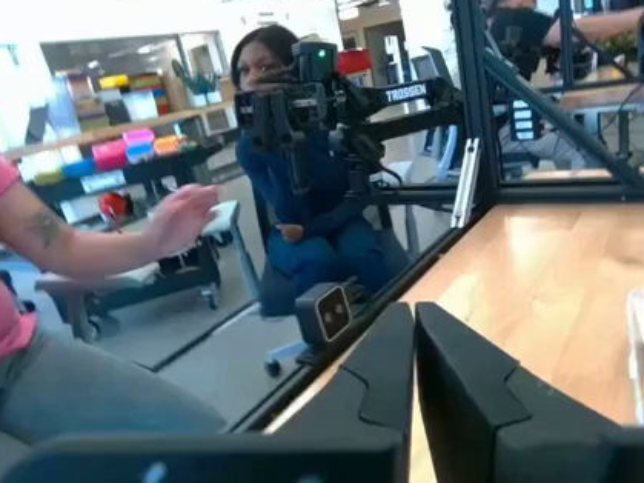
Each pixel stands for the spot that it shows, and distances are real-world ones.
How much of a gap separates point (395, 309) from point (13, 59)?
4.858 meters

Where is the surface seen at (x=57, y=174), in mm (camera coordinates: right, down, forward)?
(-1255, -320, 2510)

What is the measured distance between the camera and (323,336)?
47.2 centimetres

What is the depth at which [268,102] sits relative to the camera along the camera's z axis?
756 millimetres

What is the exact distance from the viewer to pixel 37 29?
412.2cm

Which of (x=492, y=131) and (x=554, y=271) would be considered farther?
(x=492, y=131)

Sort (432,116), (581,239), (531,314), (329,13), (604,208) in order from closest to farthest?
1. (531,314)
2. (581,239)
3. (604,208)
4. (432,116)
5. (329,13)

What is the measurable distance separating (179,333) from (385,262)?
4.966 ft

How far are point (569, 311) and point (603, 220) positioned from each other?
25.0 cm

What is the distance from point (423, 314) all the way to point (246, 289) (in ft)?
8.694

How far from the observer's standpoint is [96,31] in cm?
429.7

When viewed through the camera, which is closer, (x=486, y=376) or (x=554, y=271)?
(x=486, y=376)

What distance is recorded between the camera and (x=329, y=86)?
0.846m

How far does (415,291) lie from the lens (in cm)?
56.9

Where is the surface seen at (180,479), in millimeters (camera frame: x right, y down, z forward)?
(-10, 16, 35)

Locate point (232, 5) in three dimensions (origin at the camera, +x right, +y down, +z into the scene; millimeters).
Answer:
(-819, -2197, 4709)

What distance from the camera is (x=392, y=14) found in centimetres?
462.3

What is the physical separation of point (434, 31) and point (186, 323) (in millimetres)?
2996

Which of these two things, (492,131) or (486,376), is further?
(492,131)

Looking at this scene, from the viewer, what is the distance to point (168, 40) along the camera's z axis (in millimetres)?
4546

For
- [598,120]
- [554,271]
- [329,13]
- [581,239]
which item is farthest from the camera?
[329,13]

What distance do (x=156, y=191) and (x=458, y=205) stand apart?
2075 millimetres

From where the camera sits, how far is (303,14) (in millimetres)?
4962
